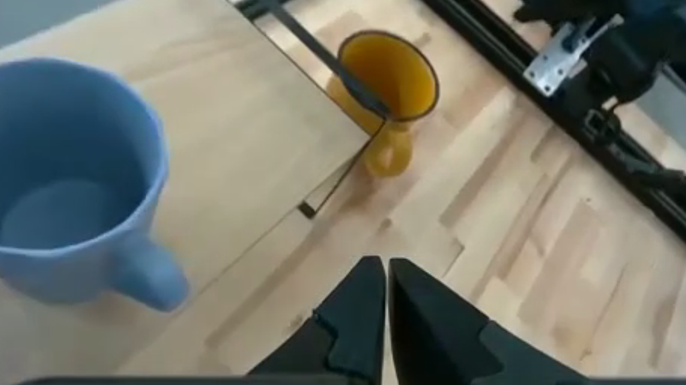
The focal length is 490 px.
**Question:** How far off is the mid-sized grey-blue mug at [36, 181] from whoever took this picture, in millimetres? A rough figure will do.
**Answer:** approx. 252 mm

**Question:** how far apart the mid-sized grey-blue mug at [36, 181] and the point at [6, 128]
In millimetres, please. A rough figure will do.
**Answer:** approx. 49 mm

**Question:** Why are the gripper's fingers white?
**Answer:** The gripper's fingers are black, not white.

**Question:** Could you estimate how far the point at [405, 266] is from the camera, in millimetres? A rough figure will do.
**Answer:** approx. 100 mm

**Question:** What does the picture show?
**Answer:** A black gripper points over a wooden work surface with a blue mug on a raised board, a yellow mug beside it, and part of a black rail and mechanism at the upper right.

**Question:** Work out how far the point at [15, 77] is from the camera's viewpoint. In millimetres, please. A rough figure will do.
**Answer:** approx. 196 mm

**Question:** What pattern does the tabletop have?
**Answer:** It has a pattern of joined wood strips in lighter and darker tan shades.

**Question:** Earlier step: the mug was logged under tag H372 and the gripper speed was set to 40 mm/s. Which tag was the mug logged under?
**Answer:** Tag H372

